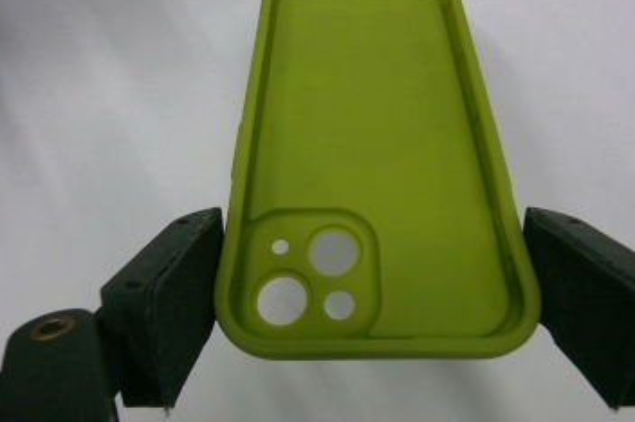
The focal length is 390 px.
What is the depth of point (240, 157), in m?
0.10
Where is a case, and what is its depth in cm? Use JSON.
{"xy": [372, 170], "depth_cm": 10.3}
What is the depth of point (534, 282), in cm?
8.5
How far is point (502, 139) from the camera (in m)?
0.19
